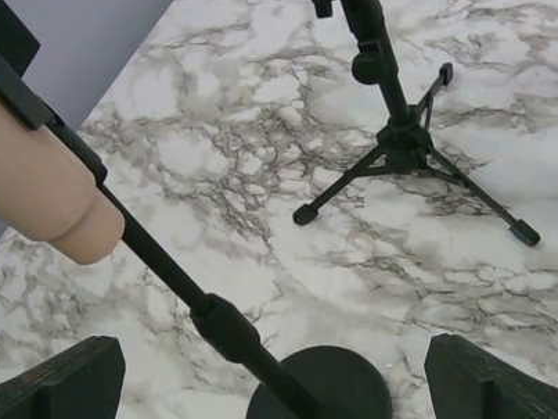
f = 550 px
In order to align with the stand at column 405, row 146, should the arm translate left or right?
Answer: right
